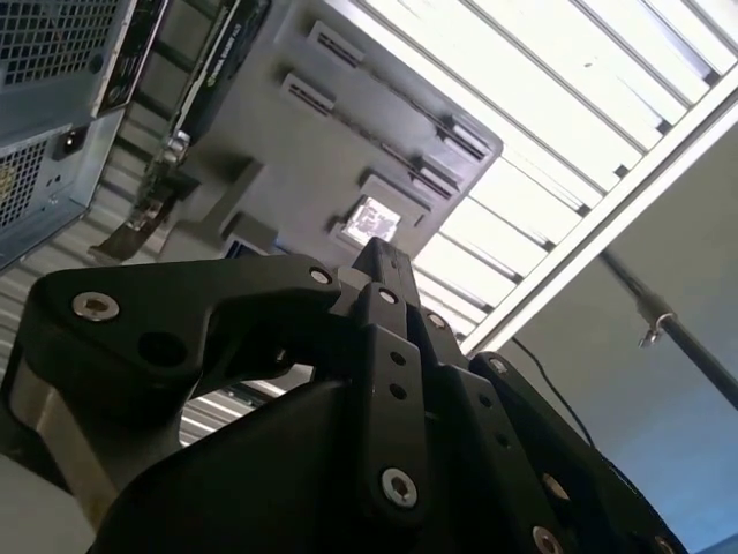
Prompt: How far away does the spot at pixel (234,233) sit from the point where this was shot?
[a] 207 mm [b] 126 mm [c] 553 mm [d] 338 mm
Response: [d]

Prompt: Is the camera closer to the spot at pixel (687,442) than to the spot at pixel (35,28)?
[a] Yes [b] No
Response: [b]

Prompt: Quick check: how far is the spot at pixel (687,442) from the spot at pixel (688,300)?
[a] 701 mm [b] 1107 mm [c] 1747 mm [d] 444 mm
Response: [a]

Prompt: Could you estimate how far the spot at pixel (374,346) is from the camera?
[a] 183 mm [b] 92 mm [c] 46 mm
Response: [b]

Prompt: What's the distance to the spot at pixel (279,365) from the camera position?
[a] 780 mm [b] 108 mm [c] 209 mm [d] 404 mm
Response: [b]

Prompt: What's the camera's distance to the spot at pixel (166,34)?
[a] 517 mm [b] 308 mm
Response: [b]

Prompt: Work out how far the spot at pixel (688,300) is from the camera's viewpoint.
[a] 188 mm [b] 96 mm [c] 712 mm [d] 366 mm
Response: [c]

